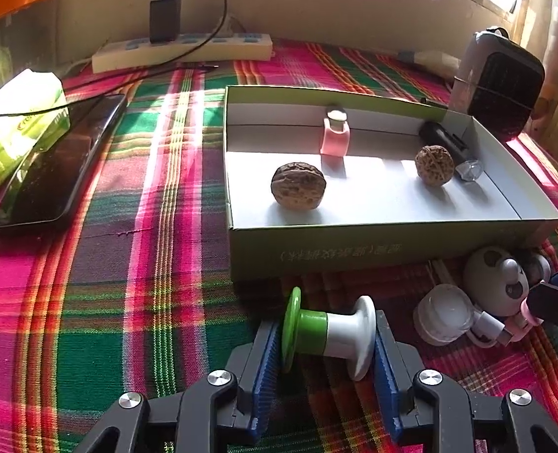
Input: how far away is the spot at <402, 83> from the camera in this shot
Use m. Reply in plain English.
Output: From the viewpoint of this photo, the spot at <402, 83> is 0.396 m away.
Input: Straight-line distance, the spot at <344, 243> to the spot at <309, 142>, in m? Reply in plain English.
Output: A string stretched from the spot at <344, 243> to the spot at <309, 142> would measure 0.121 m.
Input: depth from camera for the spot at <344, 243>
Use m. Reply in plain English.
Output: In this image, the depth of the spot at <344, 243> is roughly 0.128 m.
Input: distance camera the spot at <418, 179>
Use m. Reply in plain English.
Output: The z-distance from the camera to the spot at <418, 179> is 0.212 m.
Input: please estimate depth for the spot at <399, 79>
Use m. Reply in plain English.
Output: The estimated depth of the spot at <399, 79> from the camera is 0.406 m.
Input: Tell me the distance from the viewpoint to the spot at <309, 142>. Use m. Reply in plain English.
Output: The spot at <309, 142> is at a depth of 0.225 m.
Input: is the spot at <201, 150> closer than 0.13 m to the camera
Yes or no?
Output: No.
